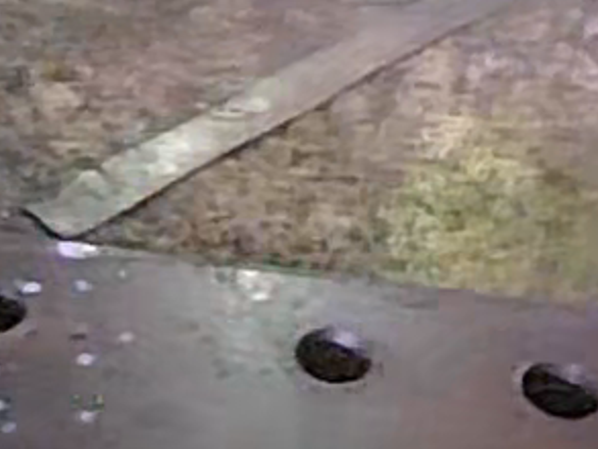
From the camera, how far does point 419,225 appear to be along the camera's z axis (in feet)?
2.042

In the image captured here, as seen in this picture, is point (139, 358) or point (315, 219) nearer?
point (139, 358)

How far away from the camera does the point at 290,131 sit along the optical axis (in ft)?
2.156

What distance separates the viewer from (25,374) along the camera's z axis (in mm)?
443

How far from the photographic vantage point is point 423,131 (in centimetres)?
66.7

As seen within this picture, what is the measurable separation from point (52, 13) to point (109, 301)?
0.265m

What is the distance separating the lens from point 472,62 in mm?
715

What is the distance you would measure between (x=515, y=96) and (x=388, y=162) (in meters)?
0.094

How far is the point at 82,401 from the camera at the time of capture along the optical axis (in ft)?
1.432

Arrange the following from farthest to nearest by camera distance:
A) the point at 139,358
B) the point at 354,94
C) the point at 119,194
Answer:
1. the point at 354,94
2. the point at 119,194
3. the point at 139,358

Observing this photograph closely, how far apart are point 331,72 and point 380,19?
5.3cm

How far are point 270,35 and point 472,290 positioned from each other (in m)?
0.186

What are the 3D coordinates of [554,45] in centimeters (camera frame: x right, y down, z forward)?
(13.8, -9.7, 74.1)

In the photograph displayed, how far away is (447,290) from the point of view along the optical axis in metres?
0.589

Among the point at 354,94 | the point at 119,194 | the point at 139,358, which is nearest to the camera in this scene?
the point at 139,358

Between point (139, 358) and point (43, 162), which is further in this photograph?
point (43, 162)

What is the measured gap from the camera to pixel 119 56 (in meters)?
0.680

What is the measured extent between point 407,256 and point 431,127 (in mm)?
92

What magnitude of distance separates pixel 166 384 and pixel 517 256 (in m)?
0.222

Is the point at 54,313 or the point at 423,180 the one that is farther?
the point at 423,180

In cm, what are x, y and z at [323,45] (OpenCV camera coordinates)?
(1.3, -9.3, 69.7)

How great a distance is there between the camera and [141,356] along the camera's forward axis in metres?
0.456

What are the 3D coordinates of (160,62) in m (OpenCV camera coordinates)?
(-0.070, -0.083, 0.677)
